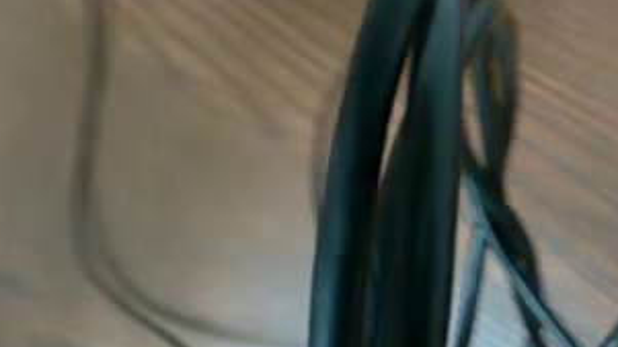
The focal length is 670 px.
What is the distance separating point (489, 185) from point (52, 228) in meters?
0.305

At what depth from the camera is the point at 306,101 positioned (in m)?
0.366

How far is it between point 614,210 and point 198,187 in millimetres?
230

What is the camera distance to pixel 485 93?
31.5 centimetres

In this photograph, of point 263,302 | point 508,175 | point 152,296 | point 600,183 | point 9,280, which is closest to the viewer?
point 600,183

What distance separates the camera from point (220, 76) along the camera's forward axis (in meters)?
0.398

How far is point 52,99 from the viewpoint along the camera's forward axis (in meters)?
0.473

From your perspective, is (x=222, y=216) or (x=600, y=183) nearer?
(x=600, y=183)

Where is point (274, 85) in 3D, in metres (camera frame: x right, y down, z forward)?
(-0.019, -0.049, 0.379)

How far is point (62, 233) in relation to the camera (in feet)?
1.500

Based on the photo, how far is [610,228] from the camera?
28.2cm

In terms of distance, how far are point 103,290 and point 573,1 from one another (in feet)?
1.058

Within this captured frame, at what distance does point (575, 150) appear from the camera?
29.3cm

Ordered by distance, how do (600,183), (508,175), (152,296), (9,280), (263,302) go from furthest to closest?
(9,280)
(152,296)
(263,302)
(508,175)
(600,183)

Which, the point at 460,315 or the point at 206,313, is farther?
the point at 206,313

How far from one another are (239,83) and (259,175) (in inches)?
2.21

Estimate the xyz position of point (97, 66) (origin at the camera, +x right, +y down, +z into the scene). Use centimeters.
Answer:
(-14.0, -7.0, 45.3)

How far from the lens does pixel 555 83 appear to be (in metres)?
0.301

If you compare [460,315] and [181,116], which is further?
[181,116]

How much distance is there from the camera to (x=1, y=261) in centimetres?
48.9

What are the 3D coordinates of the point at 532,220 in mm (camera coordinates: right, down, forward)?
(101, 22, 299)

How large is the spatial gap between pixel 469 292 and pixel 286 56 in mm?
163

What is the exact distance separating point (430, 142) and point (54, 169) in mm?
435
